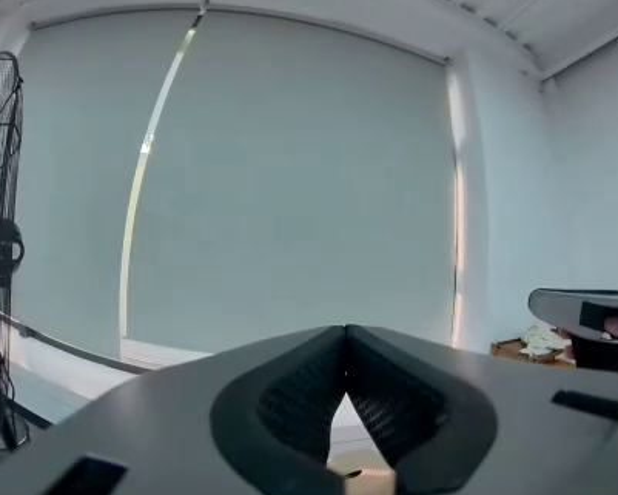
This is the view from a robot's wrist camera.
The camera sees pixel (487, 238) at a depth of 113cm.
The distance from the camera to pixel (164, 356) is 123cm.
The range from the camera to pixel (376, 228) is 127cm.
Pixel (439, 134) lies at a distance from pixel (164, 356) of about 226cm.
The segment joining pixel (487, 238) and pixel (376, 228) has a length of 68cm.
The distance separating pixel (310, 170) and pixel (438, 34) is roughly 154cm.
